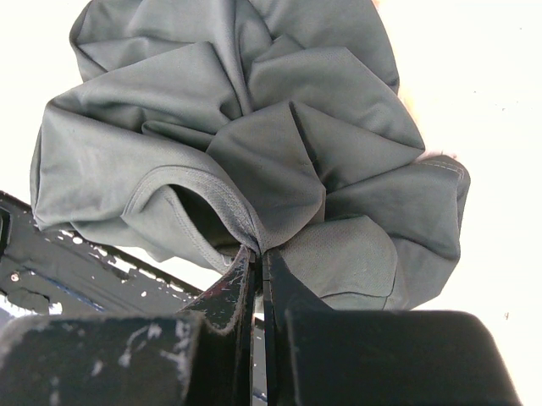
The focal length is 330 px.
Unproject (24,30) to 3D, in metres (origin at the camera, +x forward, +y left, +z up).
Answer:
(0.337, 0.253, 0.180)

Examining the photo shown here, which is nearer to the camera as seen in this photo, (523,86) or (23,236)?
(523,86)

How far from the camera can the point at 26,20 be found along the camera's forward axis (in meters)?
0.33

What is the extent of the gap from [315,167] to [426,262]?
98 mm

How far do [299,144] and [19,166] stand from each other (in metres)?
0.34

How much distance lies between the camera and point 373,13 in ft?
0.71

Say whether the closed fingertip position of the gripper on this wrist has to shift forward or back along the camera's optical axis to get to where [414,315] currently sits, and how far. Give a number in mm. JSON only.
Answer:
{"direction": "back", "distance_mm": 115}

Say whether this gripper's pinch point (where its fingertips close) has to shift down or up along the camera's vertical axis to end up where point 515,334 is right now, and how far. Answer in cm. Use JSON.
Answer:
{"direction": "down", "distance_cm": 7.0}

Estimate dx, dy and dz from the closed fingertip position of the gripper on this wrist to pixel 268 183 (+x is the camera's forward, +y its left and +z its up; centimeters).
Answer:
(4.1, -0.3, 3.3)

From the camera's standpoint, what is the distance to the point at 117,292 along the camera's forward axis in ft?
1.10

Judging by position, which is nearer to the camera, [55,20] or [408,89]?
[408,89]

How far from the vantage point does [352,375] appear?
0.100ft

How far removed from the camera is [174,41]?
249 millimetres

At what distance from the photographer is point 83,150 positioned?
21.4 centimetres

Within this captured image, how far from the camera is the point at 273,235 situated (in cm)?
15.2

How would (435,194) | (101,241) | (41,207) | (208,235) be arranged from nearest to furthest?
(208,235), (435,194), (41,207), (101,241)

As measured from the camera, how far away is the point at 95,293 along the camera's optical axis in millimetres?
345

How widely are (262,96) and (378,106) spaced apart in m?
0.08

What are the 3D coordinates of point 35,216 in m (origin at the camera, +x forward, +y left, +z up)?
(0.254, 0.183, -0.008)

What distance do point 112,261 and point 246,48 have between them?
244mm

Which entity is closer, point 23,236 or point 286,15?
point 286,15

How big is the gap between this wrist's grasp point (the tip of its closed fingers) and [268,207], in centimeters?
4.1

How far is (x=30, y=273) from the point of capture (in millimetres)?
369

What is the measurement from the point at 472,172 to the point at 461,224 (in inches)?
1.45

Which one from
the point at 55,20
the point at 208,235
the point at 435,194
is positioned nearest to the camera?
the point at 208,235

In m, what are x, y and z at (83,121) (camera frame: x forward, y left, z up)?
(0.213, 0.121, 0.055)

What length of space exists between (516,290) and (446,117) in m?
0.13
